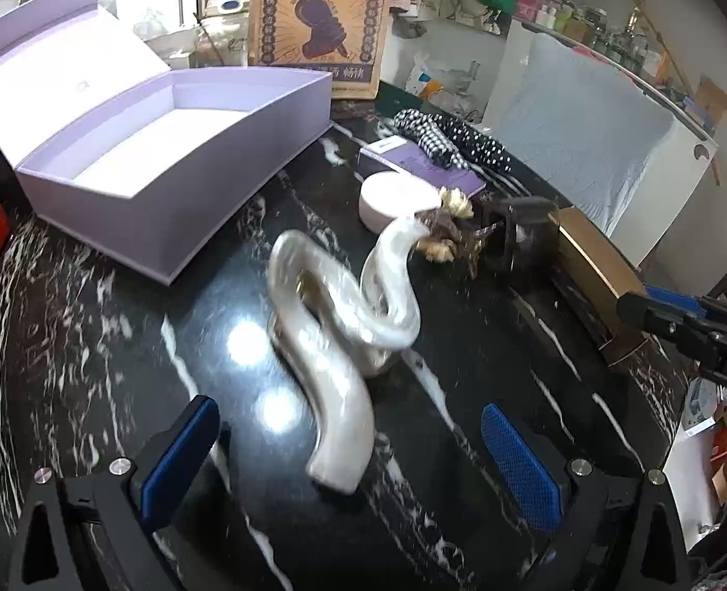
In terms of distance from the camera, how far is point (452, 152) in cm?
22.0

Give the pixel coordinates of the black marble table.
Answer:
(91, 371)

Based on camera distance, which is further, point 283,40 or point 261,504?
point 283,40

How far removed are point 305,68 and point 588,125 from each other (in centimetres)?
70.4

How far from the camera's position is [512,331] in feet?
0.529

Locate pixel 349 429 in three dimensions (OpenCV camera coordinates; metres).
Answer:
(-0.004, 0.040, 0.089)

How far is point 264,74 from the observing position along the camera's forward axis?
25.0 centimetres

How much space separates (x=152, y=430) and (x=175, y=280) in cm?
8.3

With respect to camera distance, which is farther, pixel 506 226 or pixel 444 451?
pixel 506 226

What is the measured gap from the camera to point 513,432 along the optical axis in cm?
8.4

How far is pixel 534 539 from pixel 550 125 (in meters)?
0.859

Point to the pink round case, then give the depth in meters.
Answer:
[393,203], 0.179 meters

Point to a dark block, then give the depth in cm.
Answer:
(524, 236), 15.6 cm

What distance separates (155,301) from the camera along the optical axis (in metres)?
0.143

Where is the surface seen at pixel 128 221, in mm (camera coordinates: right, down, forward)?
(-113, -37, 119)

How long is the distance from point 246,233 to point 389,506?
0.536 ft

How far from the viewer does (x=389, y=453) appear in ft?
0.384

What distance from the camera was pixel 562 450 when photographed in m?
0.122

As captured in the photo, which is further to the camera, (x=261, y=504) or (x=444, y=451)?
(x=444, y=451)

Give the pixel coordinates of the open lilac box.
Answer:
[168,164]

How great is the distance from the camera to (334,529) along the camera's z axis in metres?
0.095
